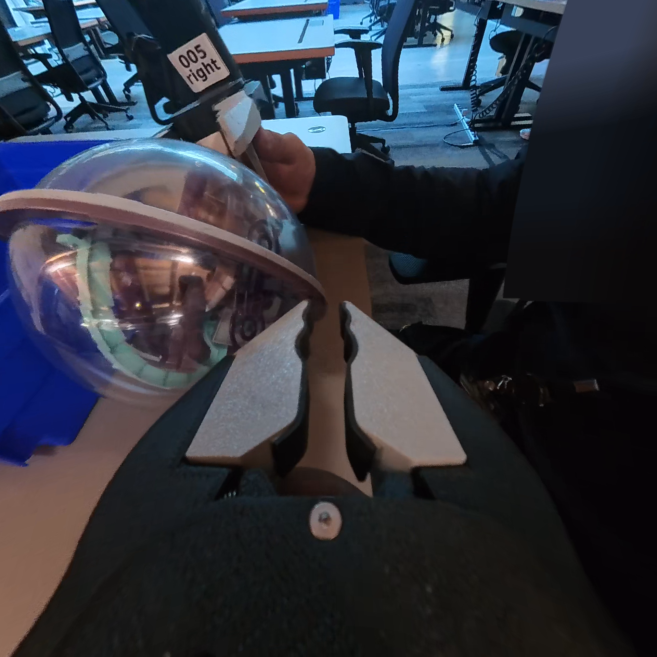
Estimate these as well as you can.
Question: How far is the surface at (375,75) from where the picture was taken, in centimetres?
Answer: 367.7

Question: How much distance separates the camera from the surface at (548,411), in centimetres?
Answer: 23.6

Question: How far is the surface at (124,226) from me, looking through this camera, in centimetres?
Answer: 10.0

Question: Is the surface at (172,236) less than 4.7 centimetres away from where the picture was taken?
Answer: no

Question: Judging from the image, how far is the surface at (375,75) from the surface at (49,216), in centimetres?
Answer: 494.5

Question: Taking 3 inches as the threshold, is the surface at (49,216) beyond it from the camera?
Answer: yes

